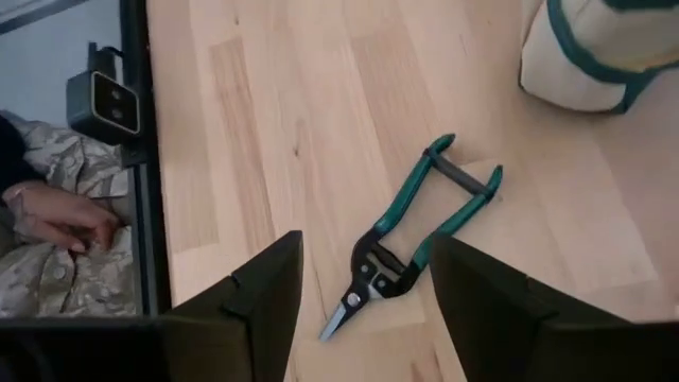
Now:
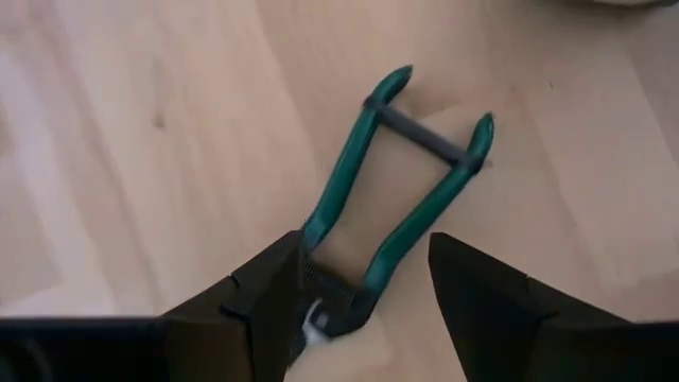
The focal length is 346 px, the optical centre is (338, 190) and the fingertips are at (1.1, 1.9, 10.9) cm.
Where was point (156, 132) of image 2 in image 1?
[294, 158]
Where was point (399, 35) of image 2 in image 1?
[449, 114]
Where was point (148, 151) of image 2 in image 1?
[286, 169]
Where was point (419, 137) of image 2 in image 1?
[455, 176]
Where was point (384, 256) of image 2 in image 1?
[424, 248]
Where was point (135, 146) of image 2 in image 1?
[279, 166]
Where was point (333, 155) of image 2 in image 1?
[400, 182]
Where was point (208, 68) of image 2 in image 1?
[330, 124]
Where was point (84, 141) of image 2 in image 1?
[250, 160]
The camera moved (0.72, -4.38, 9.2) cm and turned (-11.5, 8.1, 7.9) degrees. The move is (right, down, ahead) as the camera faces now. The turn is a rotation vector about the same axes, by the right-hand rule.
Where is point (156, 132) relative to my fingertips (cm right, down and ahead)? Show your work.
Same point in image 1: (294, 158)
Lens distortion: small
Without the rotation = (294, 158) rotated by (11.5, -8.1, -7.9) degrees = (231, 94)
Shift in x = 231 - 156 = 75 px
Pixels from centre = 231 - 338 = -107 px
Depth = (focal length * move right - pixels from centre * move ahead) / shift = (346 * 0.72 - (-107) * 9.2) / 75 = (249.12 - (-984.4)) / 75 = 1233.52 / 75 = 16.4 cm
Right of the camera = (x - centre x) * depth / focal length = (156 - 338) * 16.4 / 346 = -8.6 cm
Down from the camera = (y - centre y) * depth / focal length = (132 - 190) * 16.4 / 346 = -2.7 cm
From the fingertips = (right, down, depth) - fingertips = (-8.6, -2.7, 16.4) - (1.1, 1.9, 10.9) = (-9.7, -4.6, 5.5) cm
If I closed now, would that point be between the fingertips? no
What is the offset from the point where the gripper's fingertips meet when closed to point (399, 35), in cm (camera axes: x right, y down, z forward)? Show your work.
Same point in image 1: (449, 114)
Lens distortion: small
Without the rotation = (449, 114) rotated by (11.5, -8.1, -7.9) degrees = (386, 29)
Shift in x = 386 - 399 = -13 px
Pixels from centre = 386 - 338 = 48 px
Depth = (focal length * move right - pixels from centre * move ahead) / shift = (346 * 0.72 - 48 * 9.2) / (-13) = (249.12 - 441.6) / (-13) = -192.48 / (-13) = 14.8 cm
Right of the camera = (x - centre x) * depth / focal length = (399 - 338) * 14.8 / 346 = 2.6 cm
Down from the camera = (y - centre y) * depth / focal length = (35 - 190) * 14.8 / 346 = -6.6 cm
From the fingertips = (right, down, depth) - fingertips = (2.6, -6.6, 14.8) - (1.1, 1.9, 10.9) = (1.5, -8.5, 3.9) cm
If I closed now, would that point be between the fingertips? no
